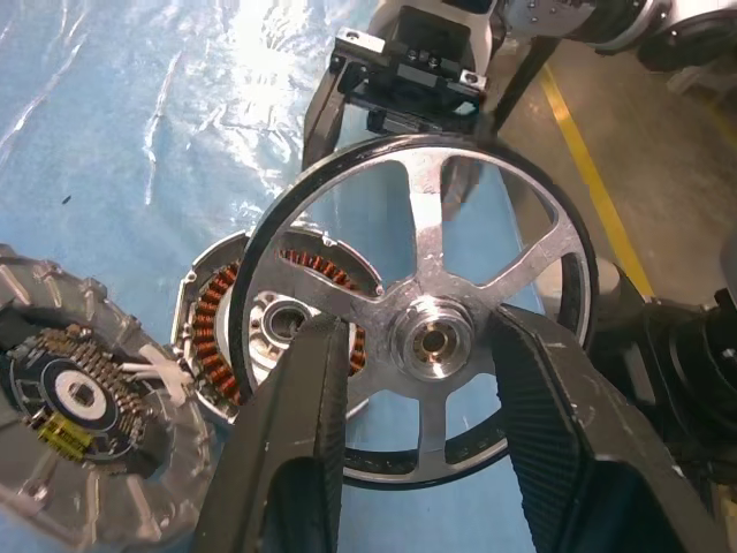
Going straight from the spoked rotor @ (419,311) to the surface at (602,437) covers 4.2 centimeters.
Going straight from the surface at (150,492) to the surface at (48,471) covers 2.8 centimeters.
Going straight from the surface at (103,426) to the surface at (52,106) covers 22.3 centimeters.
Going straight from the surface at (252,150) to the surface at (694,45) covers 29.4 centimeters.
